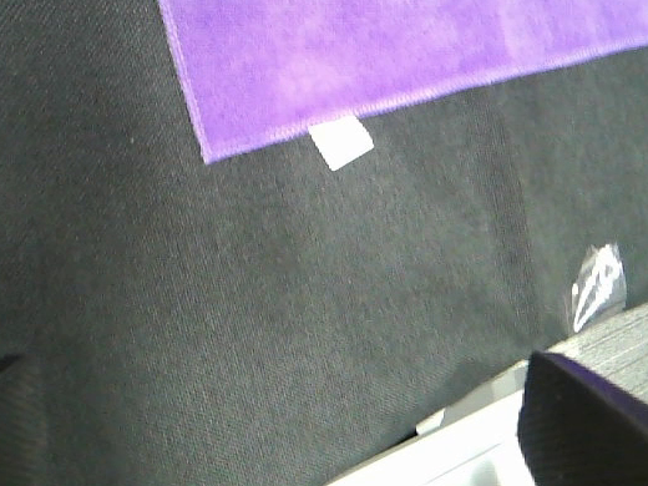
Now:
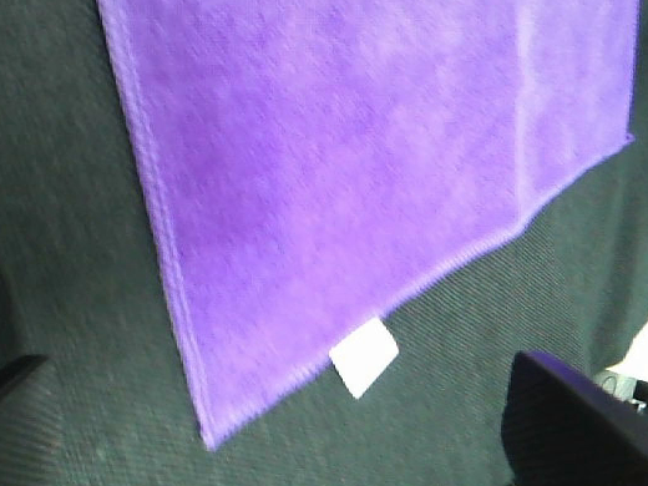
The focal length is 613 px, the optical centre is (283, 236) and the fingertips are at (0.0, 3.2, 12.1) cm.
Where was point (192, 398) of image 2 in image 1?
[194, 128]
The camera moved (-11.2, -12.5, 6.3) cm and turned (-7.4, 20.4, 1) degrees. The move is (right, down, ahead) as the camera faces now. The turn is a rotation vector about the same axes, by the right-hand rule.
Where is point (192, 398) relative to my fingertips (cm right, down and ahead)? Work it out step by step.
Same point in image 1: (194, 128)
Lens distortion: small
With the camera's turn undone = (194, 128) rotated by (7.4, -20.4, -1) degrees = (-63, 27)
Shift in y = 27 − 398 = -371 px
Pixels from centre = 27 − 236 = -209 px
Depth = (focal length × move down − pixels from centre × move ahead) / shift = (613 × (-12.5) − (-209) × 6.3) / (-371) = (-7662.5 − (-1316.7)) / (-371) = -6345.8 / (-371) = 17.1 cm
Right of the camera = (x − centre x) × depth / focal length = (192 − 283) × 17.1 / 613 = -2.5 cm
Down from the camera = (y − centre y) × depth / focal length = (398 − 236) × 17.1 / 613 = 4.5 cm
Offset = (right, down, depth) − fingertips = (-2.5, 4.5, 17.1) − (0.0, 3.2, 12.1) = (-2.5, 1.3, 5.0) cm
Would closing now pinch that exact spot? no
